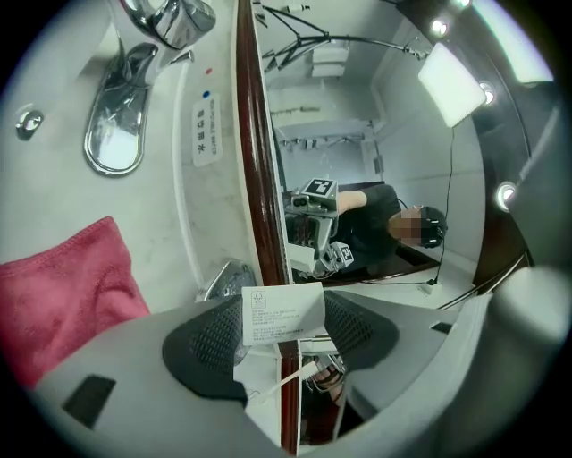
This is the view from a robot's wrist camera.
In camera coordinates, the point at 298,131 has a depth of 1538 mm.
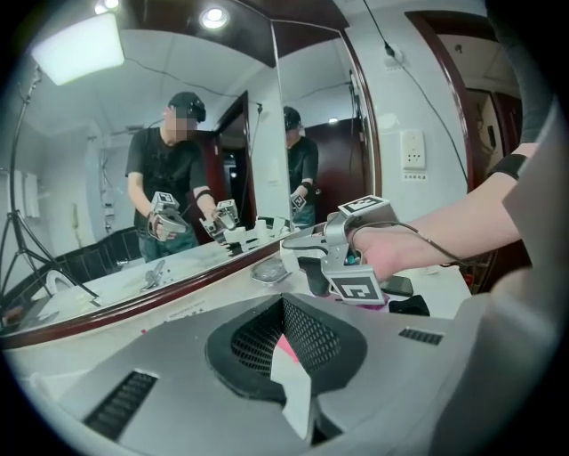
In camera coordinates, the point at 181,301 has a depth of 214 mm.
